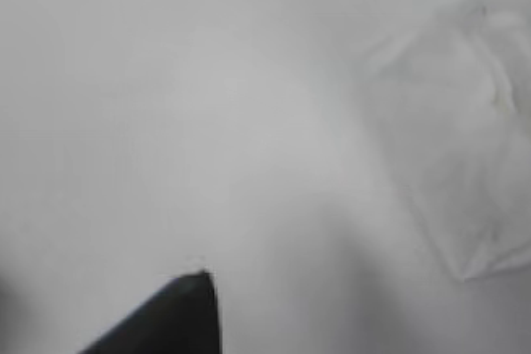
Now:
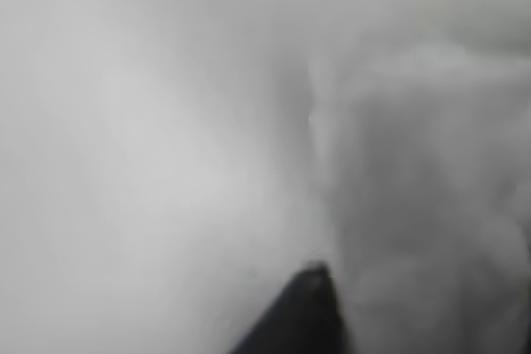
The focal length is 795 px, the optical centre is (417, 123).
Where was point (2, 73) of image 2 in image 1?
[245, 83]
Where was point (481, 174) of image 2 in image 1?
[510, 118]
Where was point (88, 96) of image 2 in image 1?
[291, 93]
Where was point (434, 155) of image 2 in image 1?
[484, 109]
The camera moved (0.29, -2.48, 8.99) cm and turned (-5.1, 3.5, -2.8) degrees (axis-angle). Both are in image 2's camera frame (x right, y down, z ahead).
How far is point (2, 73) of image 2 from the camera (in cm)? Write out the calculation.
Same point in image 1: (245, 83)
Lens distortion: small
With the camera's turn undone = (245, 83) rotated by (5.1, -3.5, 2.8) degrees = (196, 1)
Disparity in x = 196 - 2 = 194 px
Pixels from centre = 196 - 417 = -221 px
Depth = (focal length · move right - pixels from centre · move ahead) / disparity = (795 · 0.29 - (-221) · 8.99) / 194 = (230.55 - (-1986.79)) / 194 = 2217.34 / 194 = 11.4 cm
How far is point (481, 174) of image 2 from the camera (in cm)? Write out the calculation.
Same point in image 1: (510, 118)
Lens distortion: small
With the camera's turn undone = (510, 118) rotated by (5.1, -3.5, 2.8) degrees = (463, 51)
Disparity in y = 51 - 174 = -123 px
Pixels from centre = 51 - 123 = -72 px
Depth = (focal length · move down - pixels from centre · move ahead) / disparity = (795 · (-2.48) - (-72) · 8.99) / (-123) = (-1971.6 - (-647.28)) / (-123) = -1324.32 / (-123) = 10.8 cm
